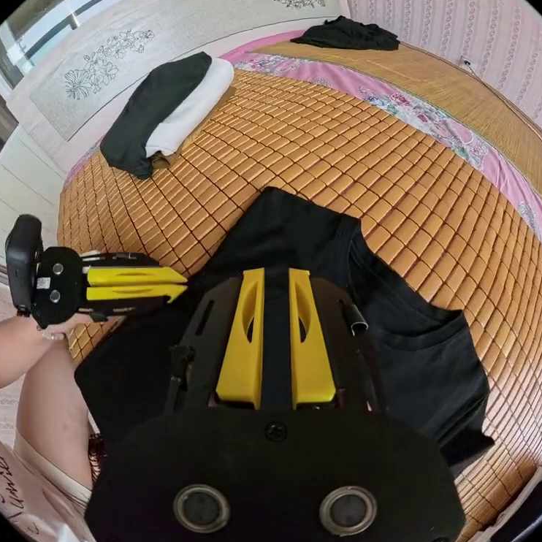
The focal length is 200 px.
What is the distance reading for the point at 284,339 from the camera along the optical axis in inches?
8.44

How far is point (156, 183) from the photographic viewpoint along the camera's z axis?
1.083ft

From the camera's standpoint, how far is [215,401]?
57mm

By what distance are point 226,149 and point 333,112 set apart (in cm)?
22.8

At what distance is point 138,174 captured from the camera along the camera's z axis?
0.31 metres

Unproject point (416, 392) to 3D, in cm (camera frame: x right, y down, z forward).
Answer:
(15.9, 13.4, 16.6)

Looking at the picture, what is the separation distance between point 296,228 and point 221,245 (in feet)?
0.33

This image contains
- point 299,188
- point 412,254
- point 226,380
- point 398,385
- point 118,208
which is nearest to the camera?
point 226,380

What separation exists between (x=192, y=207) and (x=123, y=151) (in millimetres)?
213

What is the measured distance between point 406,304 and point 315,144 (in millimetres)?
280

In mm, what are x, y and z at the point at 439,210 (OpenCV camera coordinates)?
(243, -89, 228)

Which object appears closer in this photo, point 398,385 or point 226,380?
point 226,380

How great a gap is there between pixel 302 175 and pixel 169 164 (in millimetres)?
245

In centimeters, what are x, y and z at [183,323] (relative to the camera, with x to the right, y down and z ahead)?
(-10.9, 6.4, 23.7)

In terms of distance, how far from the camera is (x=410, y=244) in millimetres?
224

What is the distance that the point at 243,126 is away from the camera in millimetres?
341

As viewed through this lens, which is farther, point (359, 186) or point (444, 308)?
point (359, 186)

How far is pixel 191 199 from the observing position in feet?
0.98

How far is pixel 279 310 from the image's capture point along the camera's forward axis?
226 mm

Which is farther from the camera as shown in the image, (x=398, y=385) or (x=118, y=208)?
(x=118, y=208)

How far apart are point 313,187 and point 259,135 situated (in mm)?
159

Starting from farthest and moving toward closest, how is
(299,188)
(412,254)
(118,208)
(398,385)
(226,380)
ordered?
(118,208) > (299,188) > (412,254) > (398,385) > (226,380)

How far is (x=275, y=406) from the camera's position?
0.628 ft
